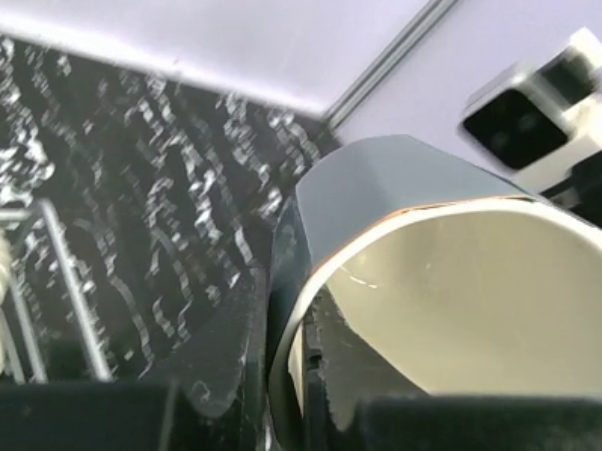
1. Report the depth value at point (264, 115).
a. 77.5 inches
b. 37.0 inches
b
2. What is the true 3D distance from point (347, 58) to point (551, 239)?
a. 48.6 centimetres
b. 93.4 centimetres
b
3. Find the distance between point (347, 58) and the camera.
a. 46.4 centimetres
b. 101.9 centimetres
b
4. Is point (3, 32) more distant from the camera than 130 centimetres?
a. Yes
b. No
b
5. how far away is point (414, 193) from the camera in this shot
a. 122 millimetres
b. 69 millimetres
a
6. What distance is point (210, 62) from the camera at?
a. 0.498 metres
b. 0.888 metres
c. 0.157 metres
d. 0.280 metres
b
